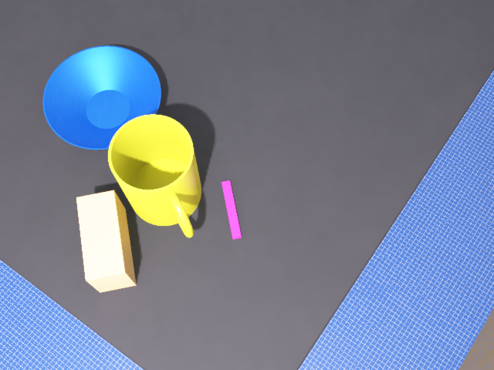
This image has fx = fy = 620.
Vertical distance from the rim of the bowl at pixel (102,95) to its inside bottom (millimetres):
36 mm
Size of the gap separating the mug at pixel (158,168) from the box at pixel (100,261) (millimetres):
9 mm
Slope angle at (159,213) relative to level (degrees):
90°
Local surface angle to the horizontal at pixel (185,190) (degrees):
90°
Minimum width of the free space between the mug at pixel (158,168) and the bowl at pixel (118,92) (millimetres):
21 mm
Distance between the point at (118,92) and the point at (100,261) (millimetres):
262 mm
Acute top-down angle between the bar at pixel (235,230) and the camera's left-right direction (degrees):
79°
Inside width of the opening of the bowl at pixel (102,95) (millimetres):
149 mm
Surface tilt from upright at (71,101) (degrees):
53°
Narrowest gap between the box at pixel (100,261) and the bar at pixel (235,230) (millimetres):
126 mm
